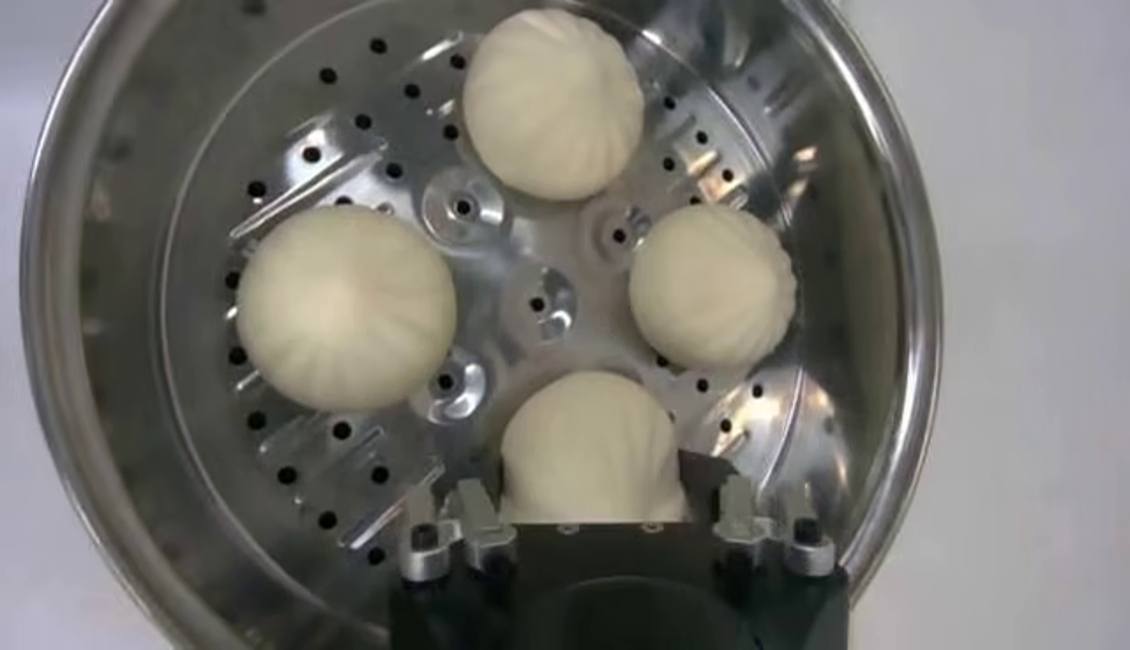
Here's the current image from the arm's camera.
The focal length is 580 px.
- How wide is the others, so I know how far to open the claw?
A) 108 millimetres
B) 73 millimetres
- B
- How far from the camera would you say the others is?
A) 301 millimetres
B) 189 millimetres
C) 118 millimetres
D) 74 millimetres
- B
